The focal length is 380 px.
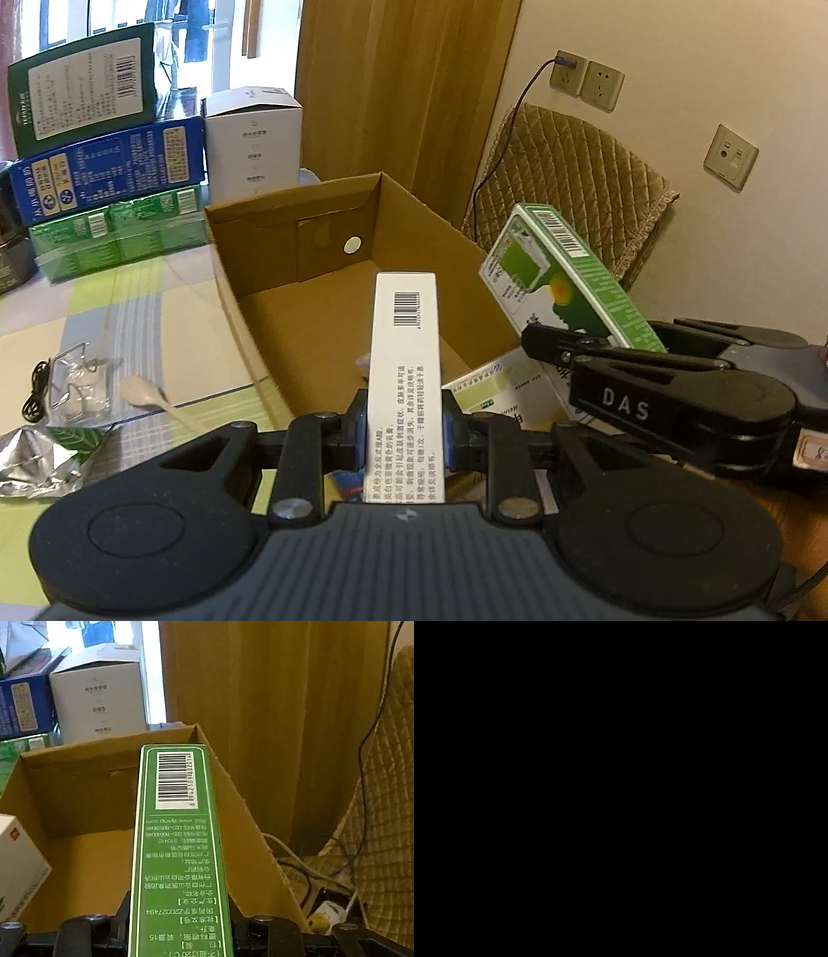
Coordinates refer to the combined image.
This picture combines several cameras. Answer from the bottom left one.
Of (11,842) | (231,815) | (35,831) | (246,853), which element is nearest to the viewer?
(11,842)

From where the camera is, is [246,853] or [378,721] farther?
[378,721]

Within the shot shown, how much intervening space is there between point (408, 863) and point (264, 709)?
42.7 centimetres

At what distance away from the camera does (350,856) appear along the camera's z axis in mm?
847

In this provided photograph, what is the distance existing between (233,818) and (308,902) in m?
0.510

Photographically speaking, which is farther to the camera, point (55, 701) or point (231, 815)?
point (55, 701)

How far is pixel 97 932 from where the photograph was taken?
90 mm

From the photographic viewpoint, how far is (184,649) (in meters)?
0.689

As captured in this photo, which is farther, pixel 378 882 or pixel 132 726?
pixel 378 882

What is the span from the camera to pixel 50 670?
510mm

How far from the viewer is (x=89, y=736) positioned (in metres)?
0.557

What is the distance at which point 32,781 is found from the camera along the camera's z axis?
1.366ft

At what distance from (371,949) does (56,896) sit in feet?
1.228

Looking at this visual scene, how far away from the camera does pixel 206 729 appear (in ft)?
2.582

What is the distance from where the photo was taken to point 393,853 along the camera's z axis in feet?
2.302

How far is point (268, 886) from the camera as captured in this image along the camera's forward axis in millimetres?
260

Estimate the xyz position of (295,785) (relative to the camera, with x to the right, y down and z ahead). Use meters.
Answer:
(0.213, -0.009, 0.909)

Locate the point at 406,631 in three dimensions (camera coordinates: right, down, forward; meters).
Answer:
(0.422, -0.334, 0.683)

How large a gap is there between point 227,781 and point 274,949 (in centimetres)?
26.2

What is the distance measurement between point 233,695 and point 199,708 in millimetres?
73

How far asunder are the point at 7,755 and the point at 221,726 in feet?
1.409

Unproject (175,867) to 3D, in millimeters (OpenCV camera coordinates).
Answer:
(-9, 23, 110)

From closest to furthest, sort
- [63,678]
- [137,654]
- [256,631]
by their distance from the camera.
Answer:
[63,678]
[137,654]
[256,631]
